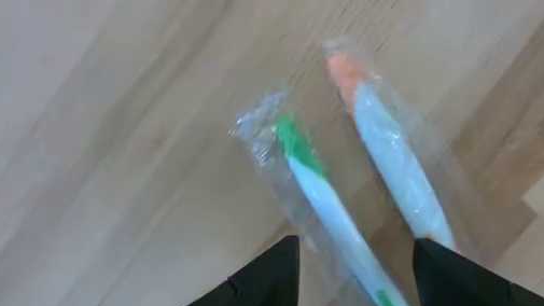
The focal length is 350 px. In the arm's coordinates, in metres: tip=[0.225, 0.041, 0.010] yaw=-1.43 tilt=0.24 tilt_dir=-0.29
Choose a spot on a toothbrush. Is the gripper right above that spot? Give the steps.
Toothbrush: at (351, 247)
Spot straight below the gripper: (353, 252)
Gap right in the picture ≈ -0.001 m
Gap up in the picture ≈ 0.002 m
Picture right, in the arm's axes = (cos(yaw), sin(yaw)) = (cos(-1.43), sin(-1.43)) = (0.140, -0.990)
Picture up, in the arm's axes = (-sin(yaw), cos(yaw)) = (0.990, 0.140)
Move = gap right * picture right + gap up * picture up = -0.001 * (0.140, -0.990) + 0.002 * (0.990, 0.140) = (0.002, 0.001) m
Goal = tip + move = (0.225, 0.041) + (0.002, 0.001) = (0.227, 0.042) m
Length of the move = sqrt(0.002^2 + 0.001^2) = 0.002 m
Lined up (within 0.02 m)? 0.002 < 0.02, so yes
